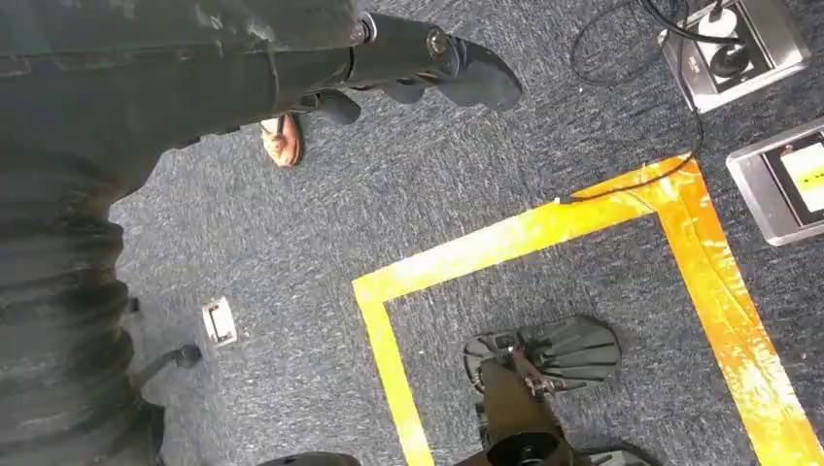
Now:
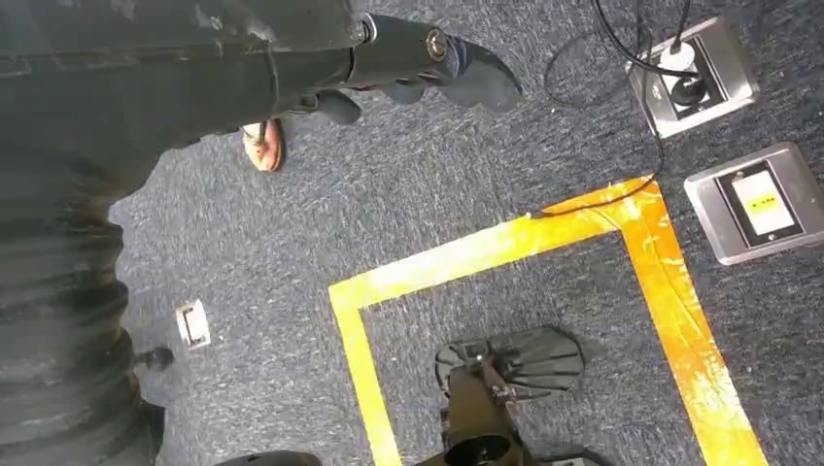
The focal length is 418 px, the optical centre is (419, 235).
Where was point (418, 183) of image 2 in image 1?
[440, 172]
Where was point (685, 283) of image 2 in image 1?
[729, 267]
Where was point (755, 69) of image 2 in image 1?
[805, 32]
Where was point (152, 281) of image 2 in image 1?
[177, 279]
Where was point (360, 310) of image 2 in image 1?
[385, 303]
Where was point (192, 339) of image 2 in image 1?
[219, 336]
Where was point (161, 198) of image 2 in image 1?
[183, 197]
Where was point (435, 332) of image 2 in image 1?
[463, 324]
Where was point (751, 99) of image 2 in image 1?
[801, 66]
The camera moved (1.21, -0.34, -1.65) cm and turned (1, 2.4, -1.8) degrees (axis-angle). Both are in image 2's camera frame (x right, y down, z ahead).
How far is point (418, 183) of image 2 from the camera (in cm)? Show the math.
In image 1: (440, 172)
Lens distortion: small
With the camera's turn undone = (440, 172) rotated by (-1, -2.4, 1.8) degrees = (424, 180)
Disparity in x = 424 - 418 = 6 px, too small to triangulate
Depth by eye ≈ 74.4 cm
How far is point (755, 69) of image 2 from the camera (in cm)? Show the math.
In image 1: (805, 32)
Lens distortion: small
With the camera's turn undone = (805, 32) rotated by (-1, -2.4, 1.8) degrees = (777, 60)
Disparity in x = 777 - 755 = 22 px
Pixels from centre = 777 - 419 = 358 px
Depth = (focal length × move right - pixels from centre × move ahead) / disparity = (418 × 1.21 - 358 × (-1.65)) / 22 = (505.78 - (-590.7)) / 22 = 1096.48 / 22 = 49.8 cm
